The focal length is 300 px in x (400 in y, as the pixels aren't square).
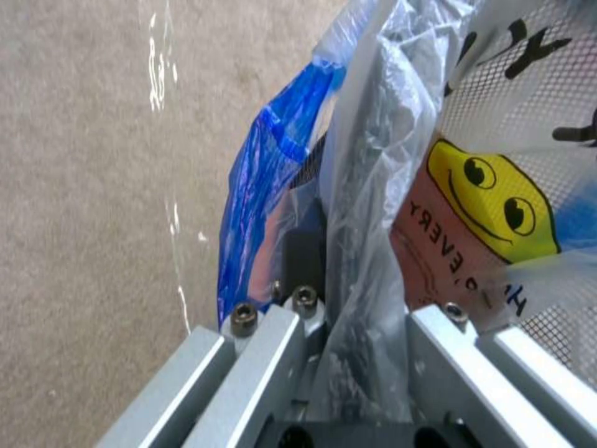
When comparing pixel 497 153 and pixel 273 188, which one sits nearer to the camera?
pixel 273 188

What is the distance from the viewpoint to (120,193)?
0.347m

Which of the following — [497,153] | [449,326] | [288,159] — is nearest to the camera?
[449,326]

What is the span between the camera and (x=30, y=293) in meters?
0.297

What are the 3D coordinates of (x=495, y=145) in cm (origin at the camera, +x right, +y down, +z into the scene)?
(11.5, -3.4, 17.7)

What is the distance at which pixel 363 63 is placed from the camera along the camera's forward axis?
0.323 ft

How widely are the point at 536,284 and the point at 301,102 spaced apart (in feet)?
0.538

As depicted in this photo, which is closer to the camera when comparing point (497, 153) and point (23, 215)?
point (497, 153)

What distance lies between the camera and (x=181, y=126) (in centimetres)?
38.9

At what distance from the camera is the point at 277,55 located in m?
0.460

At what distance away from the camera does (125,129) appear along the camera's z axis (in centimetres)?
36.7

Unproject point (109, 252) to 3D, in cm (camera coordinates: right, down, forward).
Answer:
(-20.6, 2.4, 32.9)

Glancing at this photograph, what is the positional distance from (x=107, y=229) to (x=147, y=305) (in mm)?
79

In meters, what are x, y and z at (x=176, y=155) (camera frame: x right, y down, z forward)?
(-0.152, -0.063, 0.378)

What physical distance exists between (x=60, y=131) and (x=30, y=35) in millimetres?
102

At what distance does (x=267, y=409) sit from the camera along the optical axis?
0.072m

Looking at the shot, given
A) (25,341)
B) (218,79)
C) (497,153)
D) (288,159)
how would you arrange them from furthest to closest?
(218,79)
(25,341)
(497,153)
(288,159)

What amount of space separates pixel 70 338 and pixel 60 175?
0.134 m

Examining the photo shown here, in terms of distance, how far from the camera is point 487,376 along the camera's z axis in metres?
0.068

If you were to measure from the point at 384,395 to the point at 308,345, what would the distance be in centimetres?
2.5

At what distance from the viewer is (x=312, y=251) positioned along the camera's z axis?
11.5cm

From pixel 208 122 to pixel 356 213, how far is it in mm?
344

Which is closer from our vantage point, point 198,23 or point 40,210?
point 40,210
